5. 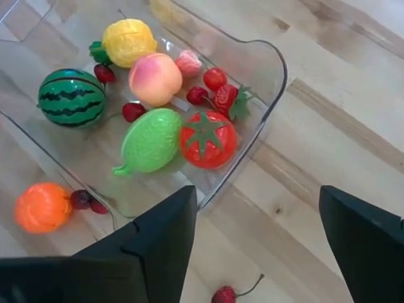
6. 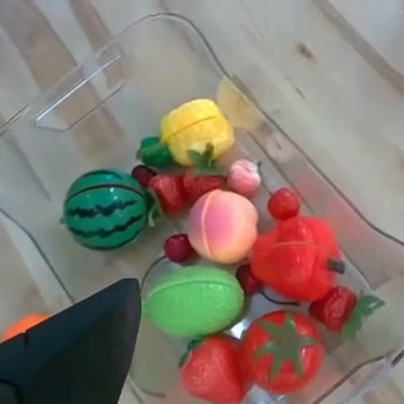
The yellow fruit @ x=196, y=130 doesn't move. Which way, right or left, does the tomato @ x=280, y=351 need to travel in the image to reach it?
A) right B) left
B
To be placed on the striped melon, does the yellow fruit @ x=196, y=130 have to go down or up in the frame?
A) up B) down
B
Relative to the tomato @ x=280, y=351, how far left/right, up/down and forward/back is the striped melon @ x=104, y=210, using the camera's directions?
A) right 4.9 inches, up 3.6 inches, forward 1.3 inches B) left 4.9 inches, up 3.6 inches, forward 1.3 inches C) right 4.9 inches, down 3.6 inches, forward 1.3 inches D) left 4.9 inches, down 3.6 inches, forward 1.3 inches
B
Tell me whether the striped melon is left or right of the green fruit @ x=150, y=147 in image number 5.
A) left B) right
A
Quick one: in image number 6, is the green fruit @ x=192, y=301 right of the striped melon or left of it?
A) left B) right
B
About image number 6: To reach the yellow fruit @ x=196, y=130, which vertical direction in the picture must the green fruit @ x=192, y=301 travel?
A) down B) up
B
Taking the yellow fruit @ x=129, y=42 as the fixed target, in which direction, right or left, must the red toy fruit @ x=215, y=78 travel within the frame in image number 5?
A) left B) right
A
